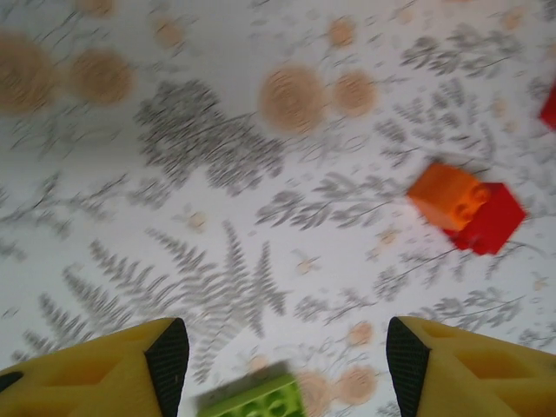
**Question:** If the camera wanted to lean toward the orange brick at x=448, y=195, which way would it lean, left or right?
**Answer:** right

**Question:** To reach the orange brick at x=448, y=195 from the image centre, should the gripper move away from or towards the image's right edge?
**Answer:** towards

